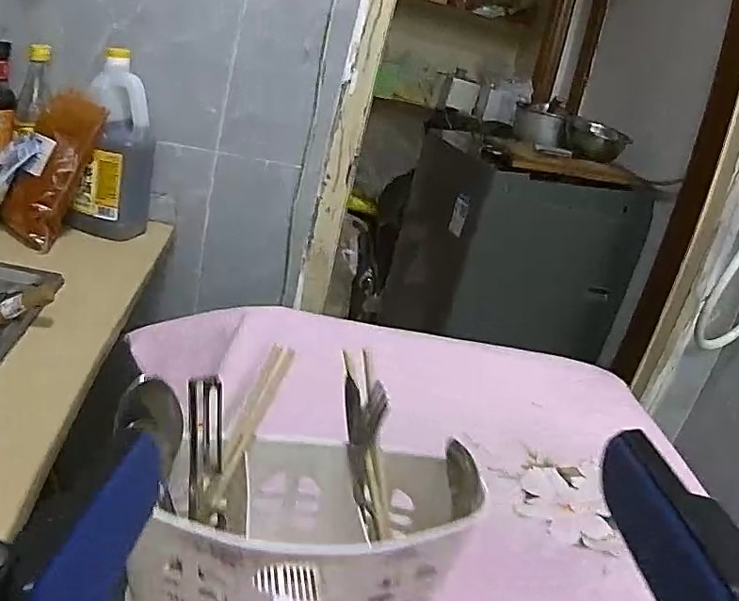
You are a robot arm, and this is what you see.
The camera's distance to the spot at pixel (461, 576) comes out to 0.38m.
The estimated depth of the spot at pixel (554, 283) from the camera is 1.38m.
When the spot at pixel (145, 147) and the spot at pixel (412, 90) are compared by camera distance, the farther is the spot at pixel (412, 90).
The Euclidean distance from the spot at pixel (412, 90) to the spot at pixel (568, 237) measures 0.97m.
The spot at pixel (568, 237) appears at a camera distance of 1.33m.
The spot at pixel (461, 576) and the spot at pixel (554, 283) are 1.09m apart.
The spot at pixel (665, 528) is at a depth of 0.08m.
Taking depth into account, the spot at pixel (665, 528) and the spot at pixel (145, 147) are 0.76m apart.
